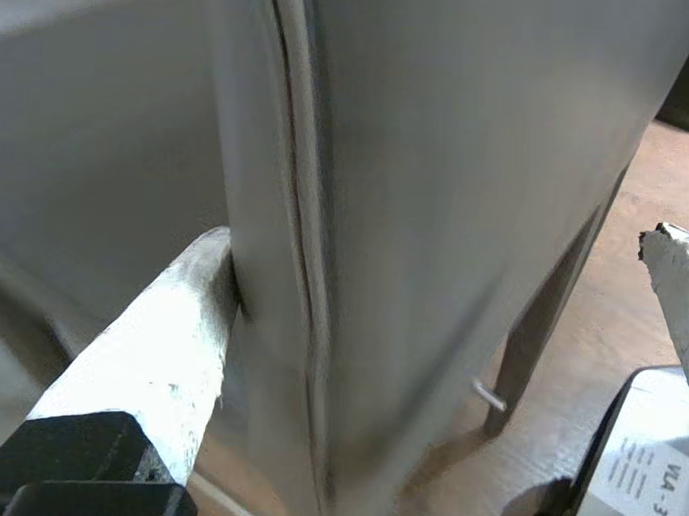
Next: depth of the point at (x=663, y=173) minus depth of the point at (x=484, y=514). (in centimetres)
Answer: About 51.7 centimetres.
Range to the point at (x=563, y=410)? (in centimetres)
Answer: About 82.2 centimetres.
Please tell me the depth of the point at (x=678, y=184) as seen from the camera. (in centimetres)
Answer: About 121.2 centimetres.
Is the point at (x=599, y=349) located more distant from the camera compared to the point at (x=678, y=404)? (yes/no)
Answer: Yes.
